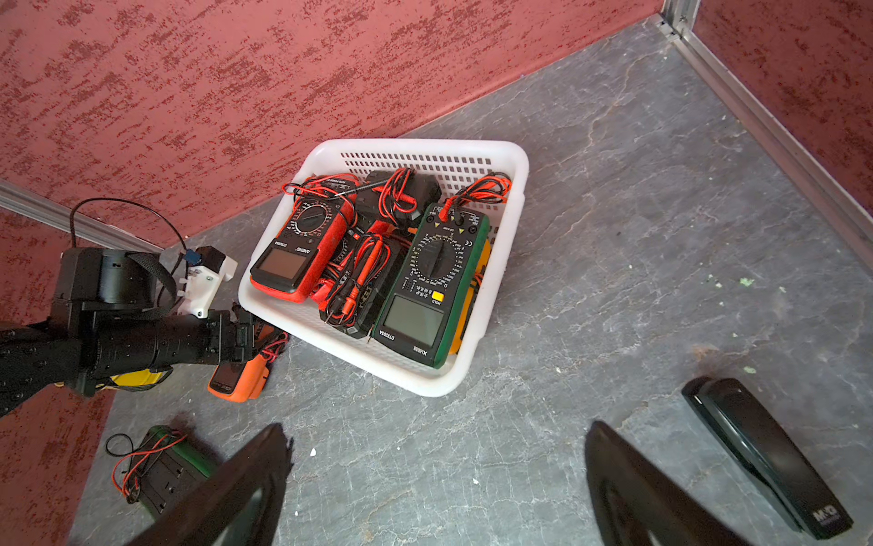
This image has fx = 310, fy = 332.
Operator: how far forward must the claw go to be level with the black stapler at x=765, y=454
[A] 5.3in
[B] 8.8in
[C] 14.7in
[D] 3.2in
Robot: [D] 3.2in
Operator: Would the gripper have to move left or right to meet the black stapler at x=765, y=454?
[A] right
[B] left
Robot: [A] right
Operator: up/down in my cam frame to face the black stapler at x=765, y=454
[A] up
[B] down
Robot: [B] down
